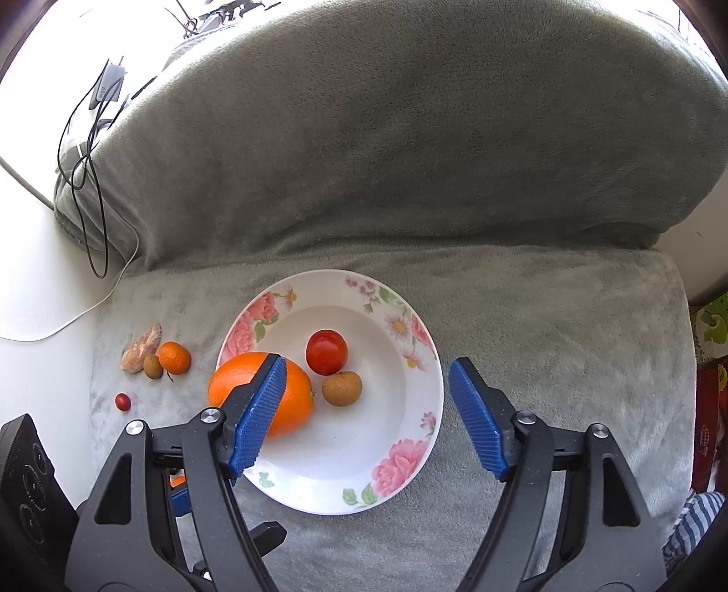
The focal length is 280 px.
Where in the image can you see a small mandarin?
(174,357)

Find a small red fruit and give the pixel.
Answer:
[122, 401]

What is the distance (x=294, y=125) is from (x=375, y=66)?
6.5 centimetres

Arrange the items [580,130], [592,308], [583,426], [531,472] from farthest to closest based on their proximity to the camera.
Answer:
[592,308], [583,426], [580,130], [531,472]

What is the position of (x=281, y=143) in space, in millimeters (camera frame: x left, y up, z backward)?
(56, 96, -164)

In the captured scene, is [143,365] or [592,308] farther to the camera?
[143,365]

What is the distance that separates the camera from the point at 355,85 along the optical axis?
0.120 metres

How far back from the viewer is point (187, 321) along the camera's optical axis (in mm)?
271

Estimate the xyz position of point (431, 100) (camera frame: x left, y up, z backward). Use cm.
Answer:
(-3.5, 10.0, -12.3)

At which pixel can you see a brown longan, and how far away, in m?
[342, 388], 0.181 m

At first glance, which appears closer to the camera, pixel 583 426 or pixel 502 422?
pixel 502 422

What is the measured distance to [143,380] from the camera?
26.4 cm

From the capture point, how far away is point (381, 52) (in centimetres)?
10.0

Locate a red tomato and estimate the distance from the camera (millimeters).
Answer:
(327, 351), 185 millimeters

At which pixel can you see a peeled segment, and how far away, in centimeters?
(141, 348), 26.0 centimeters

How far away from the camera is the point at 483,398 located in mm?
82

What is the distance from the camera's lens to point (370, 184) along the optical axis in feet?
0.634

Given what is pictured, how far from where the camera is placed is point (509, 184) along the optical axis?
166 mm

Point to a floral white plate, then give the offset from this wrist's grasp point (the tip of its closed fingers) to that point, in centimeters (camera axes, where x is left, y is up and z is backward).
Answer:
(410, 437), offset (-2.7, -5.7, -2.7)

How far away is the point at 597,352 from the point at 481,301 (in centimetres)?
10.7

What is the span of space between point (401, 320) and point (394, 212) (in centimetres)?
8.9

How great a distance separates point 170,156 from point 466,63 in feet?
0.713

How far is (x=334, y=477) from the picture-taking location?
163 mm
